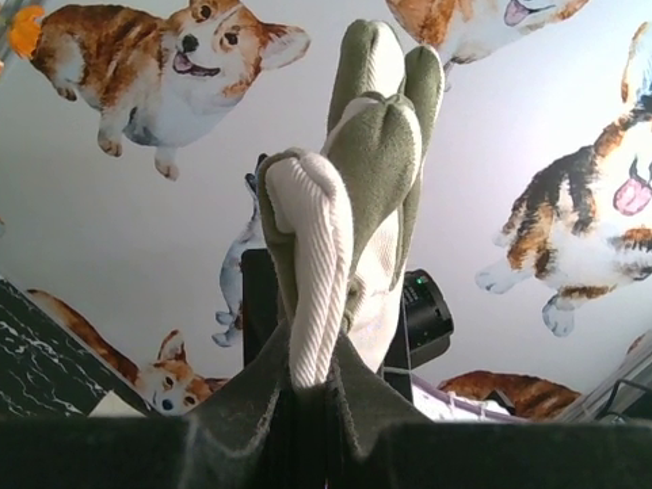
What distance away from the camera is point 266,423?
0.074m

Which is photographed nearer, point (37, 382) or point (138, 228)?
point (37, 382)

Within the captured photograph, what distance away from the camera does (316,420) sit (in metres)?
0.097

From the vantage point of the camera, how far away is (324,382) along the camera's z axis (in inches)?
4.00

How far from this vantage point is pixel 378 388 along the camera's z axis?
0.094m

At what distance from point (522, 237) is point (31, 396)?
696mm

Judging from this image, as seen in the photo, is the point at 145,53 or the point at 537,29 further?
the point at 145,53

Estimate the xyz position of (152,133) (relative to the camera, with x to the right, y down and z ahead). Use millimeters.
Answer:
(-268, -171, 821)

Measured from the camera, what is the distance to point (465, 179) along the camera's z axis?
75.9 centimetres

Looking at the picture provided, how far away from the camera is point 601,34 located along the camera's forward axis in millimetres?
712

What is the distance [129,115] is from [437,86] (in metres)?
0.738

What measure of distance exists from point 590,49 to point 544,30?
6.5 centimetres

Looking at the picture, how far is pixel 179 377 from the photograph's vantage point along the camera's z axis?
88.1 centimetres

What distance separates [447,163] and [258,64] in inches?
12.19

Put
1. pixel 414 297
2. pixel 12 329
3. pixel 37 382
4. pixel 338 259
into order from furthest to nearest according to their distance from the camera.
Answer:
1. pixel 12 329
2. pixel 37 382
3. pixel 414 297
4. pixel 338 259

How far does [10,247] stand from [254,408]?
0.957m

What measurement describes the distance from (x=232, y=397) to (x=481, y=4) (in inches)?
29.92

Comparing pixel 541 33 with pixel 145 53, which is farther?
pixel 145 53

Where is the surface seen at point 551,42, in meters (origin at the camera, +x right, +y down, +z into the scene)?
(0.300, -0.269, 0.721)

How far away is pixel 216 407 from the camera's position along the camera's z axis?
0.275 ft

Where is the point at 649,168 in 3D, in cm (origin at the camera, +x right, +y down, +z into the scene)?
(43.7, -10.2, 72.5)

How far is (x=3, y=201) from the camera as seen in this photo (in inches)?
34.33

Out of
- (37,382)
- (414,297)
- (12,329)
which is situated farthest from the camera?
(12,329)
